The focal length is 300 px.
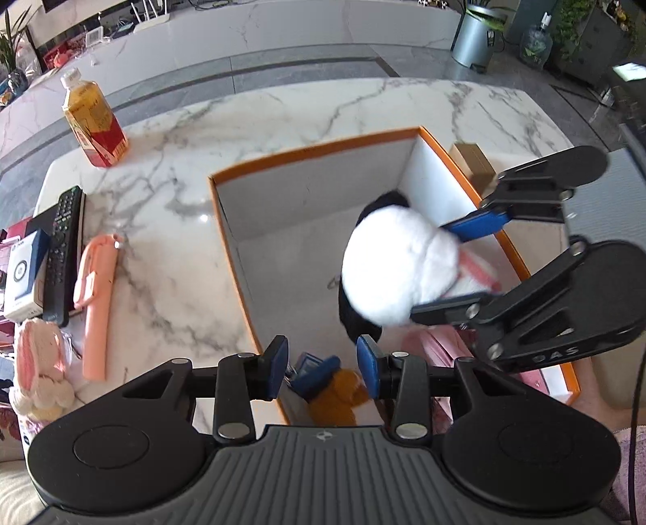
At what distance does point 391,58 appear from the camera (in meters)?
1.365

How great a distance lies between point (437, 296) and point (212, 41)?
65.68 inches

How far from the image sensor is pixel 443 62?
4.668 ft

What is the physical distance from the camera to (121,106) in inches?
43.81

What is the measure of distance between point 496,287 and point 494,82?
1938 mm

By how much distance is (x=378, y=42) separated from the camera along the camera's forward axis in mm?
1436

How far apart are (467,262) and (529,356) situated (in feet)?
0.250

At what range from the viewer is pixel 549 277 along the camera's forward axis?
0.108 metres

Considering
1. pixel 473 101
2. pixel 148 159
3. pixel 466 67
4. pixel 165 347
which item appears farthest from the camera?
pixel 466 67

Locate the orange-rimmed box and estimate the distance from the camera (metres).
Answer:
(318, 151), 0.258 metres

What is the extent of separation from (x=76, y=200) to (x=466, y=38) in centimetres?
199.7

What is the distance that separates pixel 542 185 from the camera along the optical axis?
0.485 ft

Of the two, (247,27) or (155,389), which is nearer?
(155,389)

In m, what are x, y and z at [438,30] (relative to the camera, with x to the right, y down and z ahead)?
(0.719, -1.463, 1.387)

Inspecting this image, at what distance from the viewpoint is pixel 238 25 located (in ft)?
3.758

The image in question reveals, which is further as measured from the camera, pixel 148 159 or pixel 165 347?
pixel 148 159

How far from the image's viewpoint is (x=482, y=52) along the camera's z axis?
1308 millimetres

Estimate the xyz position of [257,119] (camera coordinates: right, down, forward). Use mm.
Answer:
(-105, -229, 439)
